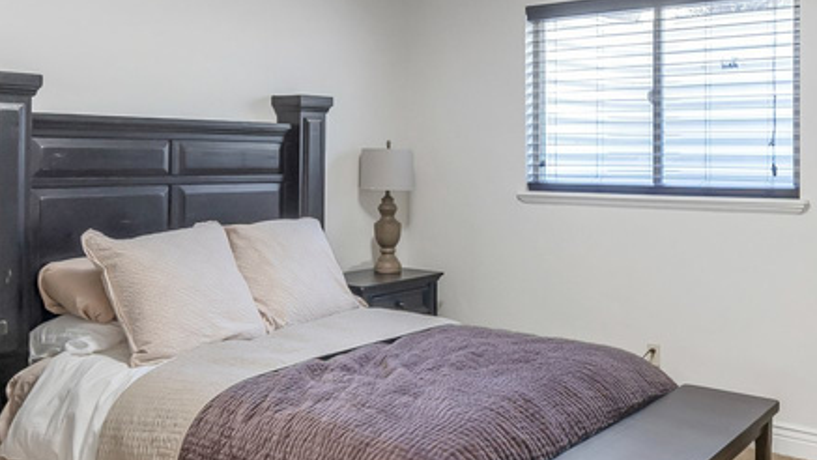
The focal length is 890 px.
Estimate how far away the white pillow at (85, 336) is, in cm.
311.9
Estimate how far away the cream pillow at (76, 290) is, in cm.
321.9
